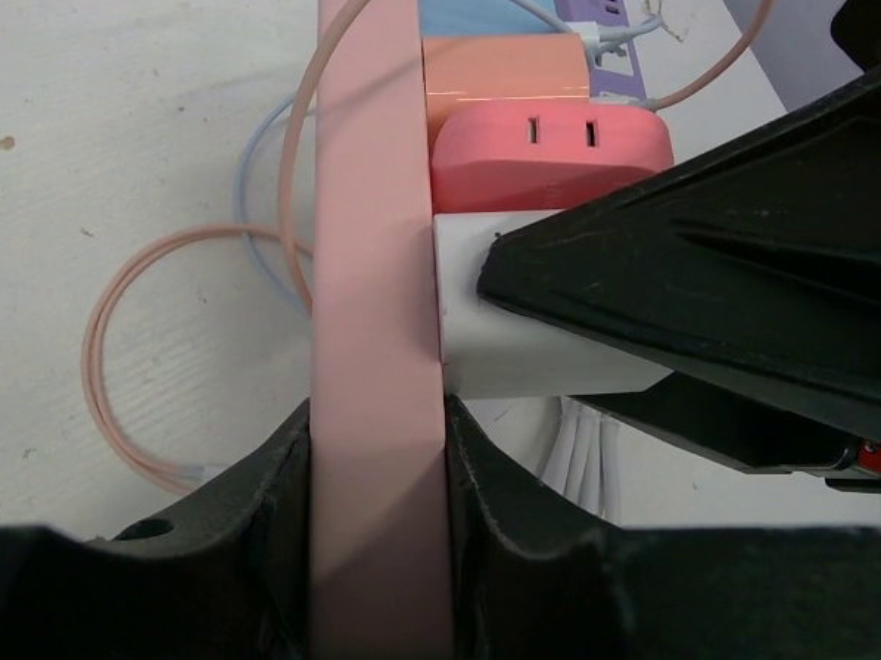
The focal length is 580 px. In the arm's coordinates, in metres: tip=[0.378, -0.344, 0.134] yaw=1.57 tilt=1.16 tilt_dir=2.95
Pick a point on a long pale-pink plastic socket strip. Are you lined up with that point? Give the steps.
Long pale-pink plastic socket strip: at (382, 572)
Spot straight below the gripper: (387, 405)
Error right in the image ≈ -0.013 m
Error up in the image ≈ -0.034 m
Image right, in the arm's axes = (cos(yaw), sin(yaw)) = (cos(1.57), sin(1.57)) = (0.001, 1.000)
Image up, in the arm's axes = (-sin(yaw), cos(yaw)) = (-1.000, 0.001)
Move = error right × image right + error up × image up = -0.013 × (0.001, 1.000) + (-0.034) × (-1.000, 0.001) = (0.034, -0.013) m
Target = tip + move = (0.378, -0.344) + (0.034, -0.013) = (0.412, -0.357) m
Distance to move = √(0.034² + (-0.013)²) = 0.036 m
Lined up (within 0.02 m)? 0.036 ≥ 0.02, so no
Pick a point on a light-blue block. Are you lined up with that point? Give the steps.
Light-blue block: at (457, 8)
Spot straight below the gripper: (387, 405)
Error right in the image ≈ 0.012 m
Error up in the image ≈ 0.113 m
Image right, in the arm's axes = (cos(yaw), sin(yaw)) = (cos(1.57), sin(1.57)) = (0.001, 1.000)
Image up, in the arm's axes = (-sin(yaw), cos(yaw)) = (-1.000, 0.001)
Move = error right × image right + error up × image up = 0.012 × (0.001, 1.000) + 0.113 × (-1.000, 0.001) = (-0.113, 0.012) m
Target = tip + move = (0.378, -0.344) + (-0.113, 0.012) = (0.265, -0.332) m
Distance to move = √((-0.113)² + 0.012²) = 0.114 m
Lined up (within 0.02 m)? 0.114 ≥ 0.02, so no
